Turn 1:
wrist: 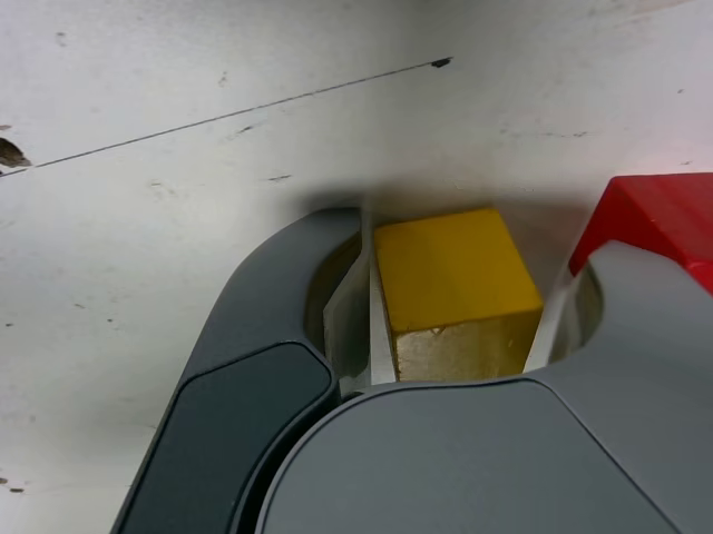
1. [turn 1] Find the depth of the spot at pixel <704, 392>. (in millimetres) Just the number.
61
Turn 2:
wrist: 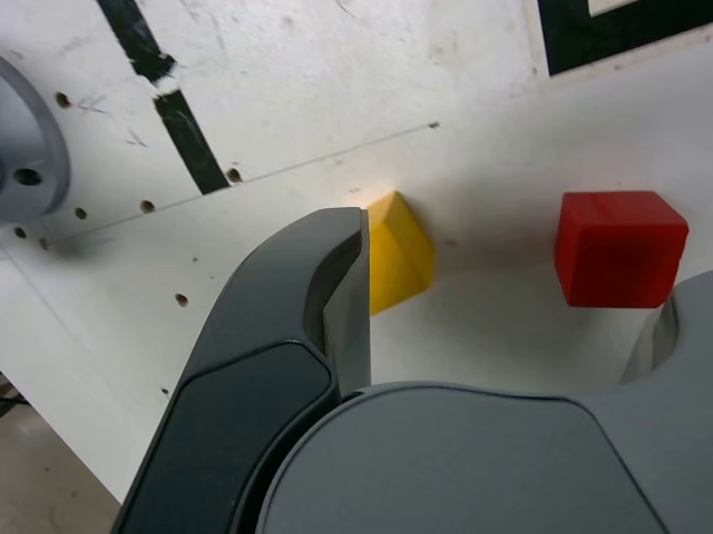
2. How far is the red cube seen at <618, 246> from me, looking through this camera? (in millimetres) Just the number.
176
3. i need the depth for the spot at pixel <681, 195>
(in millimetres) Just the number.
195
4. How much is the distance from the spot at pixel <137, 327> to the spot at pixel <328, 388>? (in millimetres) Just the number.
296
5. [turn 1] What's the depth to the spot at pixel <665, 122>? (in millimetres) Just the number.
115
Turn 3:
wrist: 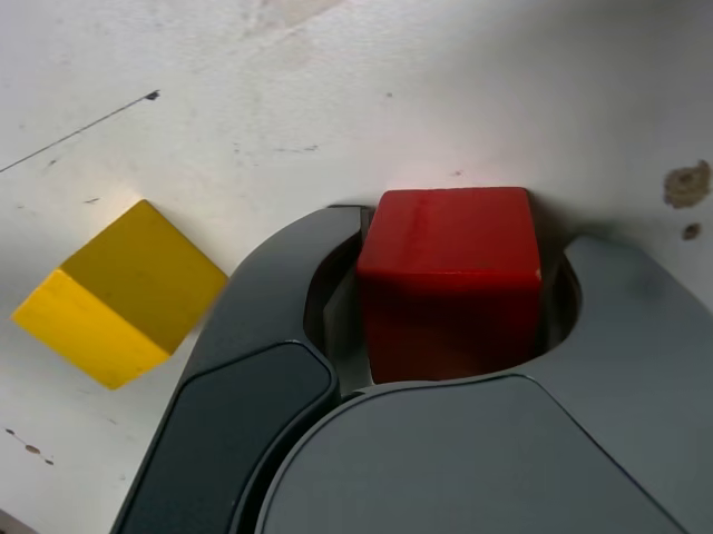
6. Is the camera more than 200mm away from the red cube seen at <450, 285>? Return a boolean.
False
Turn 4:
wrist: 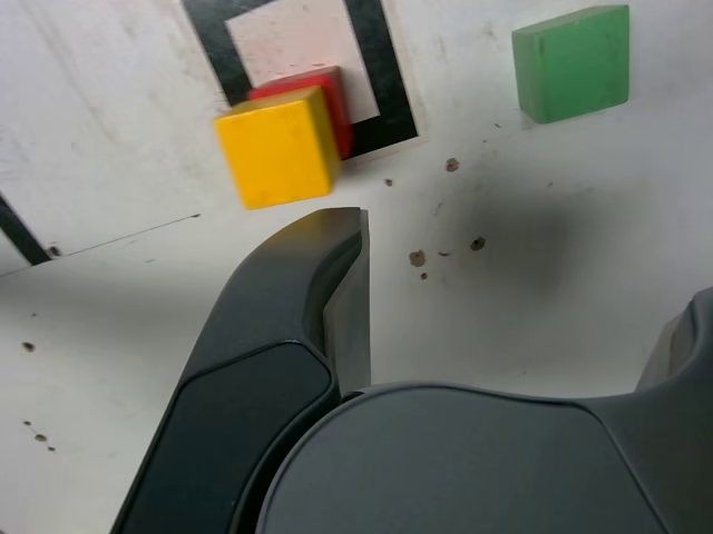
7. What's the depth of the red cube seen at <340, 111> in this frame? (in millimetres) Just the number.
219
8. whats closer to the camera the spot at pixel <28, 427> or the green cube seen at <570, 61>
green cube seen at <570, 61>
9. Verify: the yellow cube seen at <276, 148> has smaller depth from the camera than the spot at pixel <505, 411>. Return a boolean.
False
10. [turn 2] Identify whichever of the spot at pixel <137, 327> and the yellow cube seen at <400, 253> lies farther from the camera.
spot at pixel <137, 327>
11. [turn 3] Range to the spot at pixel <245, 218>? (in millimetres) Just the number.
143
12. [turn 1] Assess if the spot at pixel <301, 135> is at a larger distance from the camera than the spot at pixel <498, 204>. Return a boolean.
False
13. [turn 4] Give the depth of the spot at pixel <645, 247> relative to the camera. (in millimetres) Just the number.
275
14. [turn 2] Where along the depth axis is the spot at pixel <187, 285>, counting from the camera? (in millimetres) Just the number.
288
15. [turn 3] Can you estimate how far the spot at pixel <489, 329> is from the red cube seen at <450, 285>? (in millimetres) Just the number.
15
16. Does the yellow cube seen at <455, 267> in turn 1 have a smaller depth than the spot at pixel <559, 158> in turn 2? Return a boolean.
True
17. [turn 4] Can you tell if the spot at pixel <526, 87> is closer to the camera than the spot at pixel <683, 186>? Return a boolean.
True
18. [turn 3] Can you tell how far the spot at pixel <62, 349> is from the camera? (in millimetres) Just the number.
145
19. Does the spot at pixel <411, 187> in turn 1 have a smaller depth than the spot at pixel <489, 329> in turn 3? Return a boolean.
False
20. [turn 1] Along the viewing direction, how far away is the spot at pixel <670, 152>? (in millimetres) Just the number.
122
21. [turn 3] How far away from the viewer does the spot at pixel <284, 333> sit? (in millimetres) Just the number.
79
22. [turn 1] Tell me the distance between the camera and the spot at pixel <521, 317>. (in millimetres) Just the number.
107
